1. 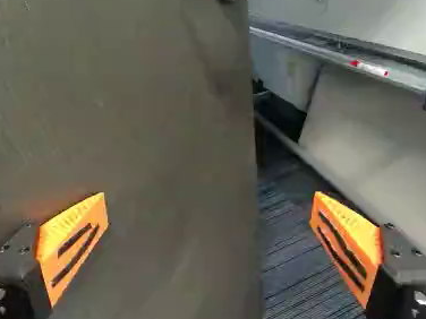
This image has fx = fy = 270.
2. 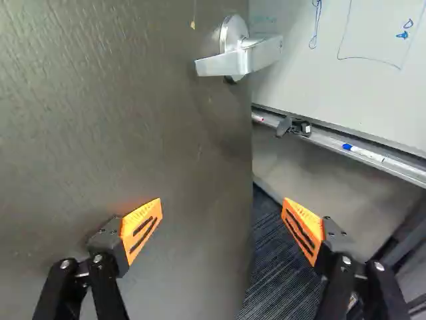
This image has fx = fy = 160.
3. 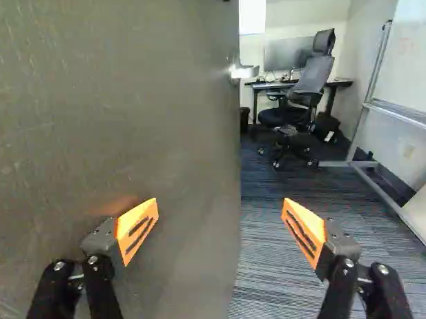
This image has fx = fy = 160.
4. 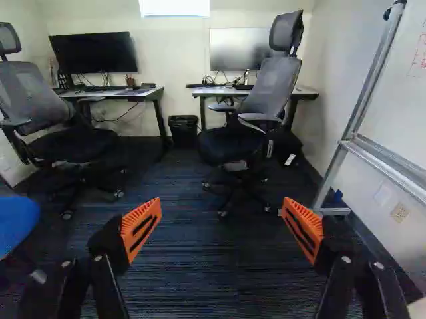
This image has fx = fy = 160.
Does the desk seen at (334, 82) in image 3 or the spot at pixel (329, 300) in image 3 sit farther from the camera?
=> the desk seen at (334, 82) in image 3
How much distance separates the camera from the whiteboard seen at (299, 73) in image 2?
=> 61.3 centimeters
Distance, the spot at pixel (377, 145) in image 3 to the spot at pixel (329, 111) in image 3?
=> 116.7 centimeters
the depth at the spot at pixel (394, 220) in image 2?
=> 62.0 centimeters
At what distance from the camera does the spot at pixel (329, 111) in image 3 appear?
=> 257.1 centimeters
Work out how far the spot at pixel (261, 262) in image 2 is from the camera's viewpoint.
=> 88.8 centimeters
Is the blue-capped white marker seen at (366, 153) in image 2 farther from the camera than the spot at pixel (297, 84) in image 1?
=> nope
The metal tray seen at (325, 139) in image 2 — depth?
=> 60.1 centimeters
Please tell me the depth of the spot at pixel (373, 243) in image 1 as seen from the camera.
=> 13.3 centimeters
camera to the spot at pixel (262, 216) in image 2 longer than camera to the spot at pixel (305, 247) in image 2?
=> yep
